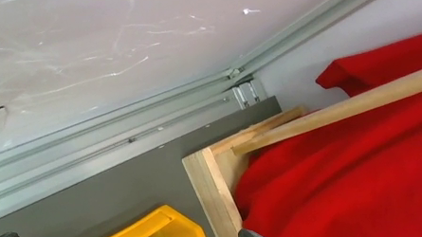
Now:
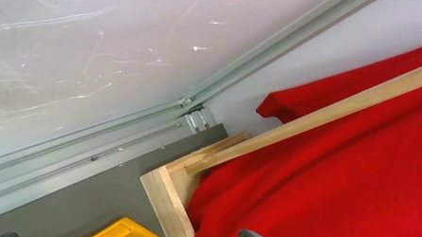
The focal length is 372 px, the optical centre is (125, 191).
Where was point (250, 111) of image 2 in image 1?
[309, 81]
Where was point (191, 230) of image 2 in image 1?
[238, 219]
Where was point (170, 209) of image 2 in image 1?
[215, 196]
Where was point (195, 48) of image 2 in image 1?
[246, 11]
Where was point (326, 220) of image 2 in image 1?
[405, 214]
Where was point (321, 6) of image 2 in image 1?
out of view
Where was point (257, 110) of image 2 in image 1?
[317, 80]
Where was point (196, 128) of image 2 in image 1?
[245, 102]
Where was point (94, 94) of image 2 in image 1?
[129, 70]
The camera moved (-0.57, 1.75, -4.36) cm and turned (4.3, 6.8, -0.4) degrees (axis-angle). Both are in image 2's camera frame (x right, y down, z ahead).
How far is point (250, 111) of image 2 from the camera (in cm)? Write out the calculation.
Same point in image 1: (309, 81)
Lens distortion: small
With the camera's turn undone = (309, 81) rotated by (-4.3, -6.8, 0.4) degrees = (255, 116)
Shift in x = 255 − 250 = 5 px, too small to triangulate
Depth by eye ≈ 68.2 cm
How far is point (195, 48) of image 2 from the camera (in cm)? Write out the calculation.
Same point in image 1: (246, 11)
Lens distortion: small
With the camera's turn undone = (246, 11) rotated by (-4.3, -6.8, 0.4) degrees = (197, 50)
Shift in x = 197 − 195 = 2 px, too small to triangulate
Depth by eye ≈ 45.5 cm
